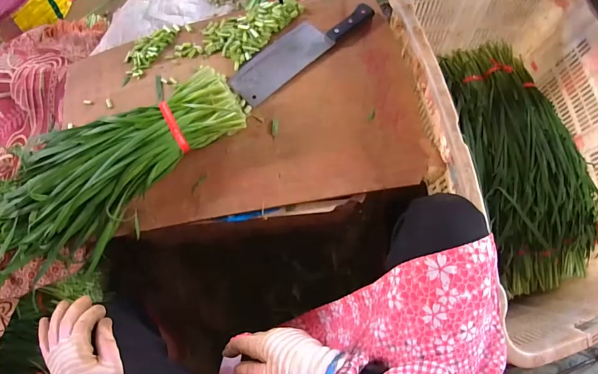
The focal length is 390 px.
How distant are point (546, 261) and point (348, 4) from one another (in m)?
0.697

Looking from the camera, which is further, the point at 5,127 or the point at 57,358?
the point at 5,127

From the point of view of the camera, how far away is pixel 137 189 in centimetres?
53.5

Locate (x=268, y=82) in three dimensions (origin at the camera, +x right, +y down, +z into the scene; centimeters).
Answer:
(-4.8, -17.0, 60.6)

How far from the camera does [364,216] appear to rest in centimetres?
84.8

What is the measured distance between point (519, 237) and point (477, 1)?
51.0 cm

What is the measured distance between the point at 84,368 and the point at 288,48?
548 mm

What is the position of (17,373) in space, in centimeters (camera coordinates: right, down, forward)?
(-61.3, 37.7, 59.5)

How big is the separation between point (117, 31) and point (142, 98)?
0.363 m

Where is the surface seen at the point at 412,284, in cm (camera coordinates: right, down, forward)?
(12.4, 10.4, 40.0)

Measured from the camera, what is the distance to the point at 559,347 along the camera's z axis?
43.2 cm

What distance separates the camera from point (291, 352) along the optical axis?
1.312ft

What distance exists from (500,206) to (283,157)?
17.80 inches

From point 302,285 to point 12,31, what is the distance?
122.6cm

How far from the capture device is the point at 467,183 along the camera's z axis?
1.610ft

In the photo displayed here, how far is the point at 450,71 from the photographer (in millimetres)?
843

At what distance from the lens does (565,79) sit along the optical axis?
0.734 meters

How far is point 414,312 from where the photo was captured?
0.392 m

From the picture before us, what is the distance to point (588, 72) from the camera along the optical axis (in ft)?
2.116
